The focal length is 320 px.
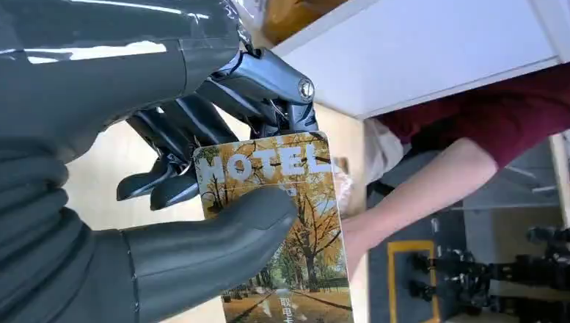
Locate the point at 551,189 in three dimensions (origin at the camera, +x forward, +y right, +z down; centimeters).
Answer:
(187.9, 162.7, 17.3)

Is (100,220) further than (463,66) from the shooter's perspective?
No

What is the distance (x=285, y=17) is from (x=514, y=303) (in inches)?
71.09

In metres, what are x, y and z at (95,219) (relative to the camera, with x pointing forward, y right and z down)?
(0.221, -0.133, 0.041)

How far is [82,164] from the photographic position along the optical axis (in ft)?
0.724

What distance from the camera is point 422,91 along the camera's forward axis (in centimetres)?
38.7

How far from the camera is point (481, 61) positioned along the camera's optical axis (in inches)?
12.24

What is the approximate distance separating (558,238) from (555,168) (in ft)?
2.223

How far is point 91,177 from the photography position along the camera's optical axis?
0.732ft

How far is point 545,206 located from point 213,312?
2.340 metres

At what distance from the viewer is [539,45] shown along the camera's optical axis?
277mm

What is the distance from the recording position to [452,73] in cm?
34.1

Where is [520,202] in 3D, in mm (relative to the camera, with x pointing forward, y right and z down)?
(2001, 1529, 265)

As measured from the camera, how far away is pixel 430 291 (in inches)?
70.56

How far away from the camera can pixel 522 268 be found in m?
1.506

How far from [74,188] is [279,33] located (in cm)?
26.0

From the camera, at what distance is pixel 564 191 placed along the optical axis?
1.827 meters

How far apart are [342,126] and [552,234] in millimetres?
1617

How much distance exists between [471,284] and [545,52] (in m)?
1.846
